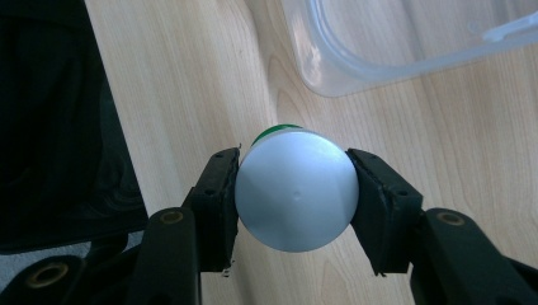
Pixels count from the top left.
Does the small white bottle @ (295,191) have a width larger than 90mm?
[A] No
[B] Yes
A
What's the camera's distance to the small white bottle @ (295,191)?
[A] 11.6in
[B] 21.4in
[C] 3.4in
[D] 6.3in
C
